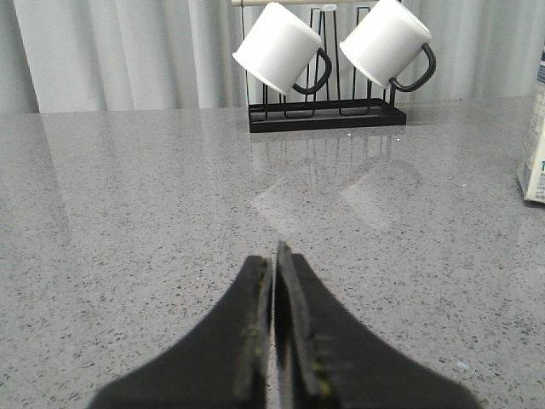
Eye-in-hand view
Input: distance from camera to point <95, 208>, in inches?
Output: Approximately 14.9 inches
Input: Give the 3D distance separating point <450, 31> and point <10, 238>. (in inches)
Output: Approximately 28.3 inches
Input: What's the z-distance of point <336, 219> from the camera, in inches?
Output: Approximately 13.4 inches
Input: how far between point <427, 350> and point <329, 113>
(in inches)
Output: Approximately 20.4 inches
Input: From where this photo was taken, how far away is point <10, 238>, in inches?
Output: Approximately 13.1 inches
